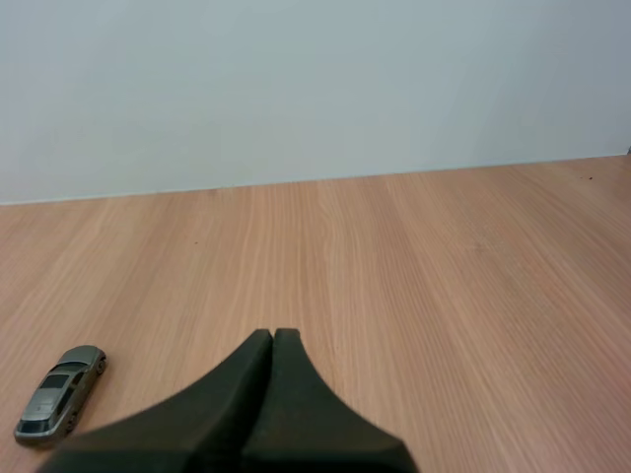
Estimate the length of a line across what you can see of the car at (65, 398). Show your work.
Actual span: about 2.8 cm
Opposite edges: (39, 384), (81, 407)
Apparent span = sqrt((81 - 39)^2 + (407 - 384)^2) = 48 px
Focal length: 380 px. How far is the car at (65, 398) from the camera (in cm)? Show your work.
Depth = focal length * actual span / apparent span = 380 * 2.8 / 48 = 22.2 cm
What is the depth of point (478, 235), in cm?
37.0
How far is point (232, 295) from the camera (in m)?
0.32
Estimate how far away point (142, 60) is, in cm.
39.7
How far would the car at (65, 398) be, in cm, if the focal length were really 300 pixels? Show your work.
Depth = focal length * actual span / apparent span = 300 * 2.8 / 48 = 17.5 cm
